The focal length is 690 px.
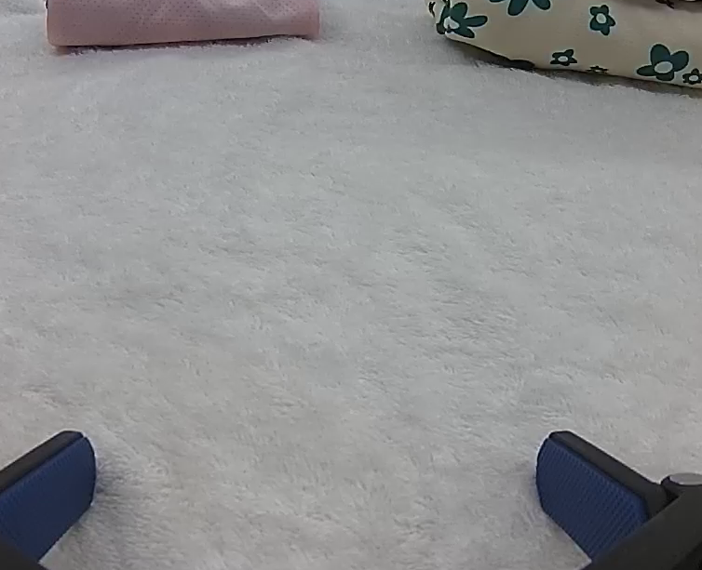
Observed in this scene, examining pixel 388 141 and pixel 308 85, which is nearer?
pixel 388 141

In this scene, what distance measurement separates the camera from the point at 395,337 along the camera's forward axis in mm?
187

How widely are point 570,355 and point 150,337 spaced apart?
11.4cm

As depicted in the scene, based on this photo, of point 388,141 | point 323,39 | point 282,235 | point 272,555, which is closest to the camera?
point 272,555

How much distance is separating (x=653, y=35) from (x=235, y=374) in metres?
0.27

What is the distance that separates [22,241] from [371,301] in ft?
0.39

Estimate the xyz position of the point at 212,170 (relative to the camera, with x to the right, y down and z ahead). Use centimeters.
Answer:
(-5.1, -4.3, 25.3)

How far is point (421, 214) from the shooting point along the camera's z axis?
0.23 metres

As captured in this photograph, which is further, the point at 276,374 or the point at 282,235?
the point at 282,235

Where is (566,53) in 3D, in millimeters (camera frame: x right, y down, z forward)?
(109, -116, 324)

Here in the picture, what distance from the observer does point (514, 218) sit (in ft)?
0.77

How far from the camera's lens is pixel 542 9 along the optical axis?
0.31m

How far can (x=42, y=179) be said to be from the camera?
248 mm

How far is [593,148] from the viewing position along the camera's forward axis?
0.28 meters

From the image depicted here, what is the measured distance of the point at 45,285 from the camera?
199 millimetres

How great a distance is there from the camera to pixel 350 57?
1.127 ft

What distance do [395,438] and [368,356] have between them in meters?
0.03

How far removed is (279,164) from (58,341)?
0.371 feet

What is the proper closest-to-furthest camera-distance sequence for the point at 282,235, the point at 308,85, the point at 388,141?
the point at 282,235 < the point at 388,141 < the point at 308,85

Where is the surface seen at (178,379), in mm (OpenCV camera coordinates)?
(-44, 24, 172)

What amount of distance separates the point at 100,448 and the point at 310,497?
0.169 ft

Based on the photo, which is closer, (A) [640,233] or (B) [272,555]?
(B) [272,555]

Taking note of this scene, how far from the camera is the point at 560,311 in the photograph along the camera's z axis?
0.644 ft
